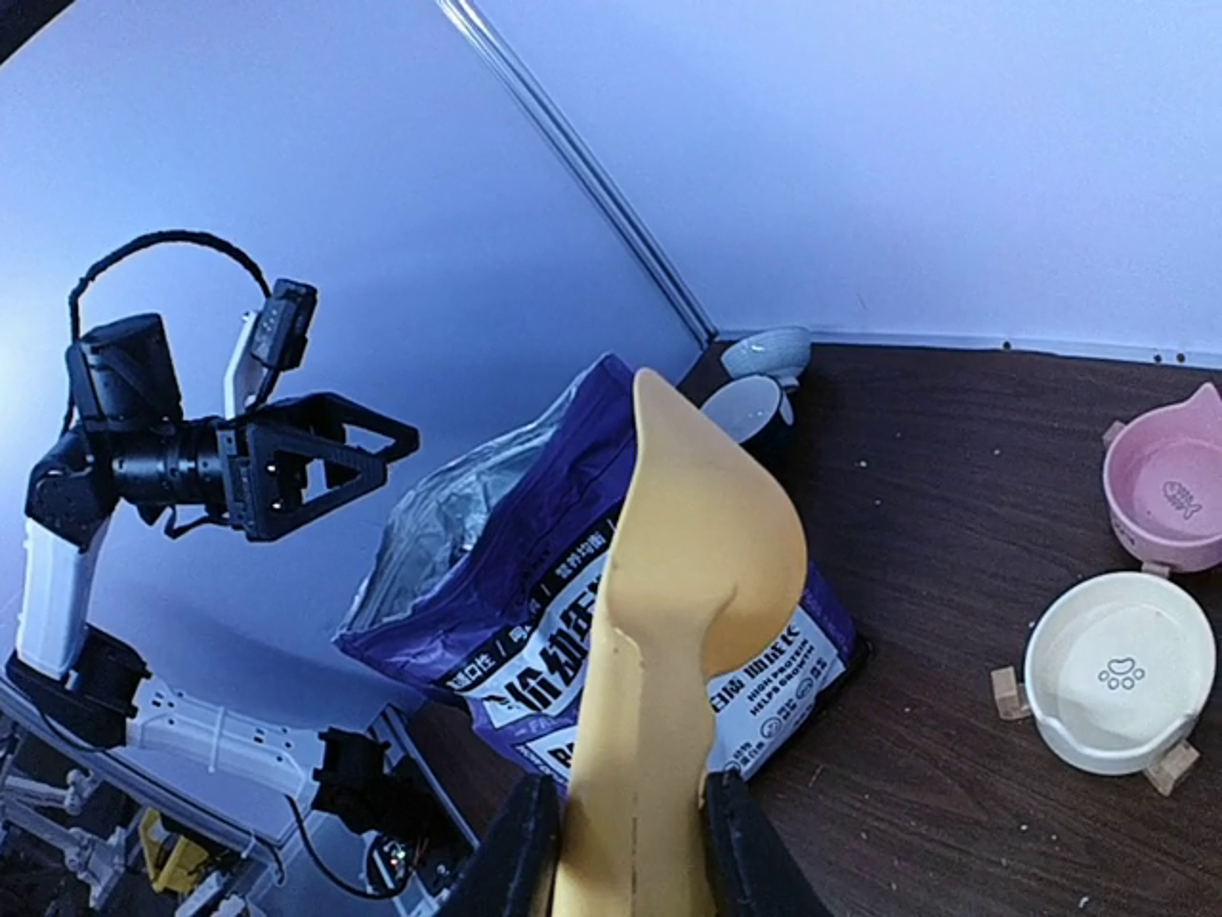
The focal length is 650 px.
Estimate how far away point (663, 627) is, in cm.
11.6
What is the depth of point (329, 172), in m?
0.660
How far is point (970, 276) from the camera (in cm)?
59.3
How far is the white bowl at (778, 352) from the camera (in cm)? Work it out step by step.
True span ≈ 8.7 cm
Opposite edges: (734, 345), (807, 362)
Apparent span = √((807 - 734)² + (362 - 345)²) = 75 px
Distance = focal length × true span / apparent span = 650 × 8.7 / 75 = 75.4 cm
